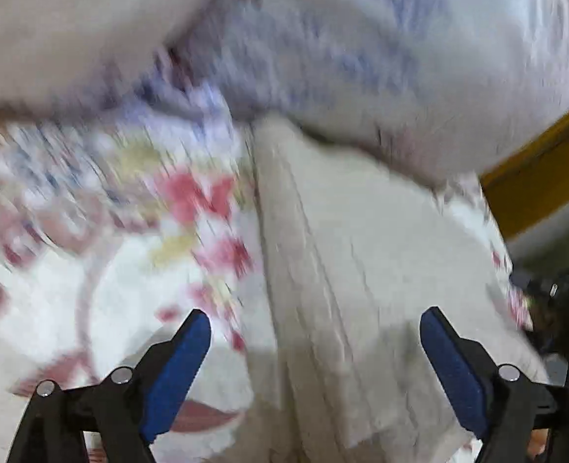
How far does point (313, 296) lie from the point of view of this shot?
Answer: about 131mm
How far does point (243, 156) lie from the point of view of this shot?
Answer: about 182mm
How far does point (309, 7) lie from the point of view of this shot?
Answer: about 138mm
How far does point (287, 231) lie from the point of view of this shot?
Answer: about 151mm
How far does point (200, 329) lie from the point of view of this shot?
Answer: about 103mm
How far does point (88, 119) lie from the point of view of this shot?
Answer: about 126mm
